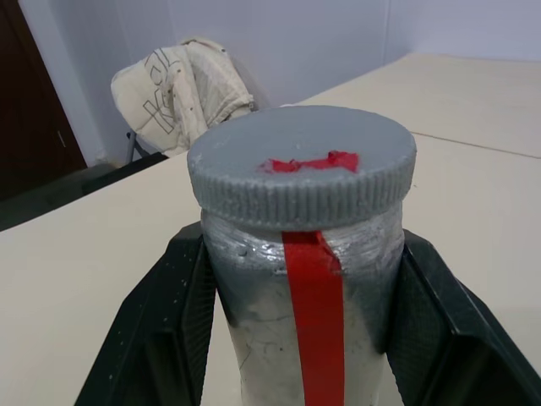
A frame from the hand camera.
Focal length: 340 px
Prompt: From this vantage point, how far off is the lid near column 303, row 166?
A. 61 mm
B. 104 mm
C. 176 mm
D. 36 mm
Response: A

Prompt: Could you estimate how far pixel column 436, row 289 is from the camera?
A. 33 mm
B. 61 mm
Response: B

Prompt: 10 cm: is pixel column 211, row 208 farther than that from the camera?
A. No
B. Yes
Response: A

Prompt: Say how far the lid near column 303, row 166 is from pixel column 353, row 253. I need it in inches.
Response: 0.7 in

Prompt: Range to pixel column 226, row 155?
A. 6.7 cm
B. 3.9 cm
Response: A

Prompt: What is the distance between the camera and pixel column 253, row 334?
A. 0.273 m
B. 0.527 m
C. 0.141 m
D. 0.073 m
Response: D

